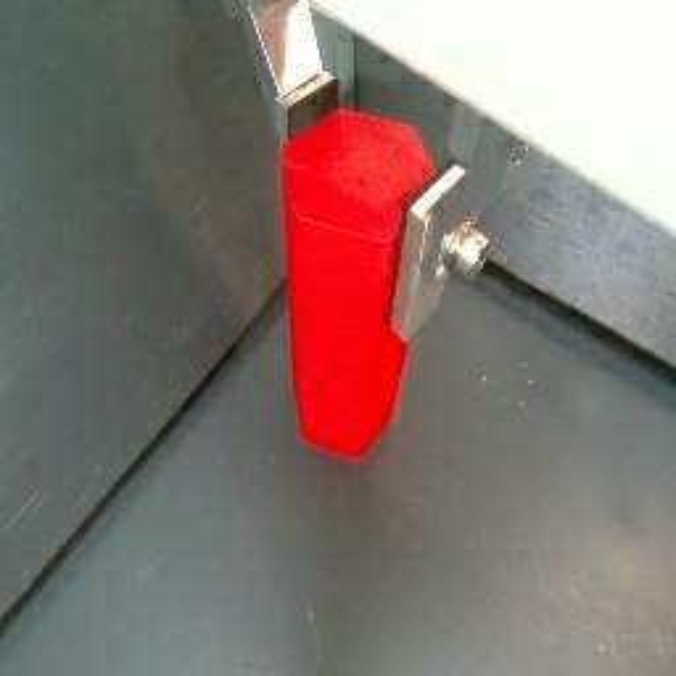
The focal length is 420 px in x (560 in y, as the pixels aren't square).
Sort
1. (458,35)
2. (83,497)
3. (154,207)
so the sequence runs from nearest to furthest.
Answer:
(458,35) < (83,497) < (154,207)

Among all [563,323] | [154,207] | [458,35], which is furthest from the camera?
[563,323]

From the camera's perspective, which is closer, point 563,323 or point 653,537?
point 653,537

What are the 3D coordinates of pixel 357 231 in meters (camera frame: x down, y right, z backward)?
(-0.023, 0.008, -0.115)

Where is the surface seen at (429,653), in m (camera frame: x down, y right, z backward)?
(0.089, 0.037, -0.155)

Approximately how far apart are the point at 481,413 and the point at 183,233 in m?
0.159

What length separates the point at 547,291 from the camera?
0.229m

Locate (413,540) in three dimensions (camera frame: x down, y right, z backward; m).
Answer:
(0.063, 0.035, -0.175)

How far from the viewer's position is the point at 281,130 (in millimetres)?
135

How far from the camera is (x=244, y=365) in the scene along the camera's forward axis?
0.701 feet

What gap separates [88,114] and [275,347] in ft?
0.374

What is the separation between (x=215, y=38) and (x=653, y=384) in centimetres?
26.5

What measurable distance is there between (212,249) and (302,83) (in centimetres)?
9.0

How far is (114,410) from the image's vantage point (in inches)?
6.80

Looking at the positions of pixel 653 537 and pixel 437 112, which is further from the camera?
pixel 437 112

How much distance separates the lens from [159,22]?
190 mm

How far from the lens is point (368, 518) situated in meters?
0.178

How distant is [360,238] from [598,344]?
0.598 feet

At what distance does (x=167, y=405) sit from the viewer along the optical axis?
7.37 inches

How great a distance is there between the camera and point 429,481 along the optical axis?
0.187 meters

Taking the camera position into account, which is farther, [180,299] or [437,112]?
[437,112]

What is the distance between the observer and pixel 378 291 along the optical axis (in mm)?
124

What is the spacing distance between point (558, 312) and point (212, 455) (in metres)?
0.199
